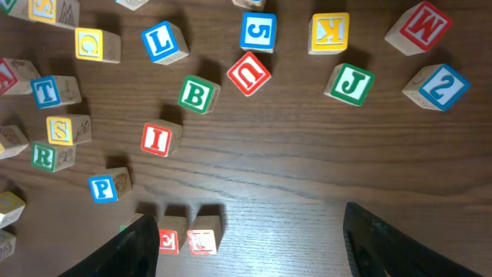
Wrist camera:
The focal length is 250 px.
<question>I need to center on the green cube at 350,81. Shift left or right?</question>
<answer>right</answer>
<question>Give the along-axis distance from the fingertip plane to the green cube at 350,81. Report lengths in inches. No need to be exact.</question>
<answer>6 inches</answer>
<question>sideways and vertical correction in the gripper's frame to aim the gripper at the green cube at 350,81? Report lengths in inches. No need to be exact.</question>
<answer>4 inches right and 1 inch up</answer>
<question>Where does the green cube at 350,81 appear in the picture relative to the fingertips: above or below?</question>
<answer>above</answer>
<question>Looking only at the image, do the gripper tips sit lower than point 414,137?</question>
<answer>yes</answer>
